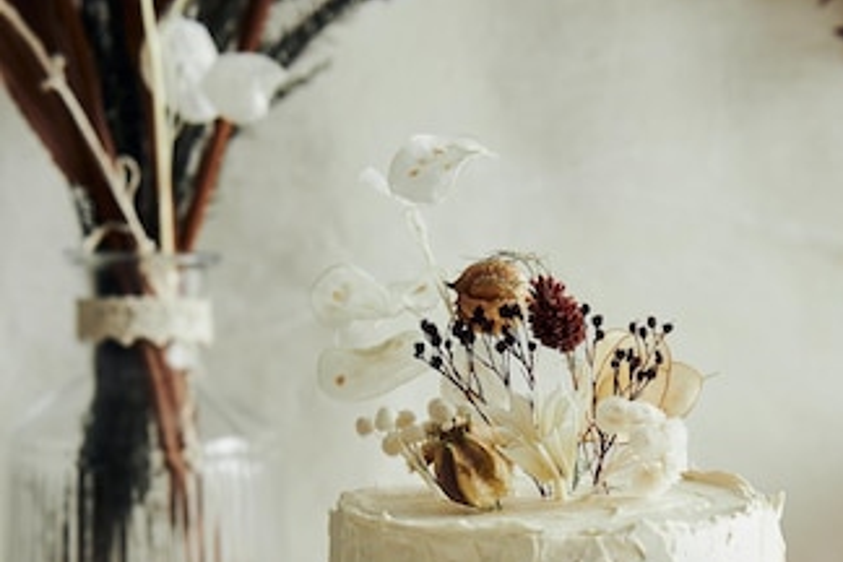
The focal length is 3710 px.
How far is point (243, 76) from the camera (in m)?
1.412
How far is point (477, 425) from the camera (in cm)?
108.6
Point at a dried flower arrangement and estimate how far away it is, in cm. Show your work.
Pixel: (500, 368)
Opposite edges: (339, 264), (672, 480)
Size in pixels = √((672 − 339)² + (480 − 264)²) = 397 px
Real size ≈ 11.6 cm
Depth = focal length × real size / size in pixels = 3710 × 11.6 / 397 = 108.4 cm
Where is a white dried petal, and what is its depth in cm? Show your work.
Pixel: (430, 167)
Opposite edges: (391, 188), (474, 141)
Size in pixels = √((474 − 391)² + (188 − 141)²) = 95 px
Real size ≈ 2.8 cm
Depth = focal length × real size / size in pixels = 3710 × 2.8 / 95 = 109.3 cm
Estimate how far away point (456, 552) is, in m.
1.057
